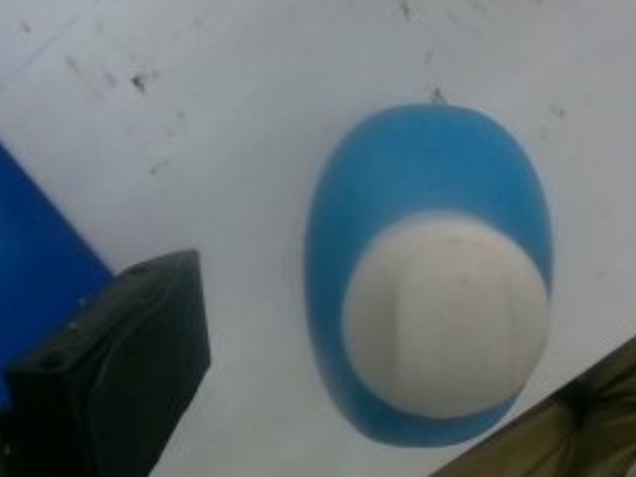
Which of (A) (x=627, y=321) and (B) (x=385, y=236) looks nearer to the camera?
(B) (x=385, y=236)

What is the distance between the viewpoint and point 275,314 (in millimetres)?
283

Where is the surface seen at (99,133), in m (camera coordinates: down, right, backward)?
(-0.052, -0.107, -0.274)

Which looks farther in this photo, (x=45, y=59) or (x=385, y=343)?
(x=45, y=59)

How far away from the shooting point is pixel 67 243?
0.27m

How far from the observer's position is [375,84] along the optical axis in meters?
0.26

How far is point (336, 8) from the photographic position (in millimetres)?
250

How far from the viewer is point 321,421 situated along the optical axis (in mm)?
292

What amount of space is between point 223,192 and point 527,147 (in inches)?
6.01

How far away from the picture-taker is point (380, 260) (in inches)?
3.11

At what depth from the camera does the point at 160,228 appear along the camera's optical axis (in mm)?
280

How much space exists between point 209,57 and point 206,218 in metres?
0.08

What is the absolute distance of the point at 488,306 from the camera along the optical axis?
0.07 metres

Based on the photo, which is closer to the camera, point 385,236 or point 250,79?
point 385,236

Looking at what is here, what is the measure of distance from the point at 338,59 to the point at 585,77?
0.392ft

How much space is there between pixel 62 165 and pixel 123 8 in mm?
82

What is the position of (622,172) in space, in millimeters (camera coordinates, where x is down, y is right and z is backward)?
(-33, 152, -250)
